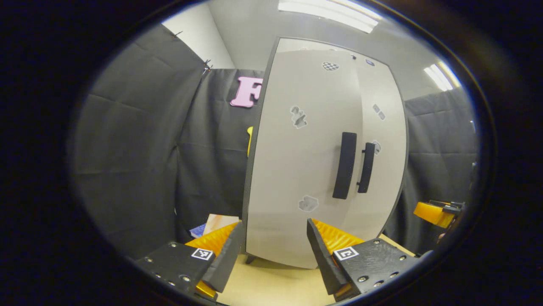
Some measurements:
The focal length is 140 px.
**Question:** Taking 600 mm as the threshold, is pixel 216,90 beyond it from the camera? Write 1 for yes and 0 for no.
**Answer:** 1

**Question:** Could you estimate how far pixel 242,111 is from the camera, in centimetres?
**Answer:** about 92.7 cm

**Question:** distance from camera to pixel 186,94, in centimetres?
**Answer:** about 80.1 cm

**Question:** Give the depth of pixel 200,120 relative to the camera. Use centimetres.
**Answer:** about 86.2 cm

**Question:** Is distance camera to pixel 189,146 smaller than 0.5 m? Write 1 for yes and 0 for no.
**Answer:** 0

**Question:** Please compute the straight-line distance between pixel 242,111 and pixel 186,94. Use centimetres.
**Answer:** about 49.4 cm

